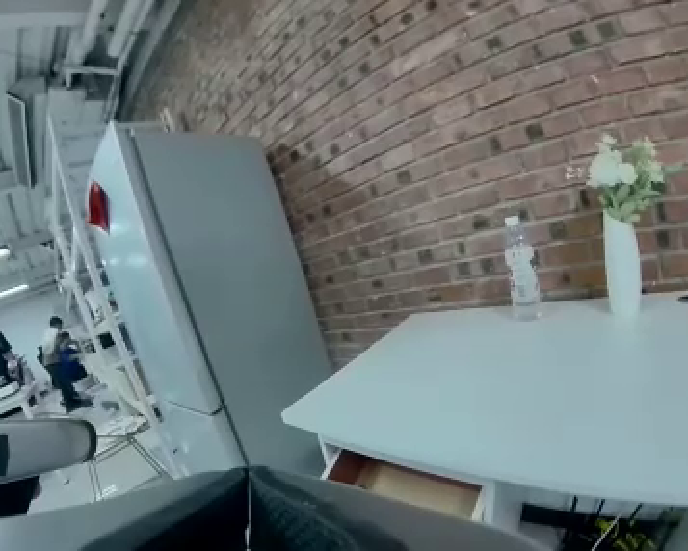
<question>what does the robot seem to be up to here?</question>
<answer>maybe opening or closing a drawer</answer>
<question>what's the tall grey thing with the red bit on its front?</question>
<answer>looks like a fridge</answer>
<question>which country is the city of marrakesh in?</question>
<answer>marrakesh is in morocco.</answer>
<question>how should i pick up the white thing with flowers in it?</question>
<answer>grip it gently and keep it upright</answer>
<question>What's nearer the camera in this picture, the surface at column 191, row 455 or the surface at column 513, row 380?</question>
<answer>The surface at column 513, row 380.</answer>
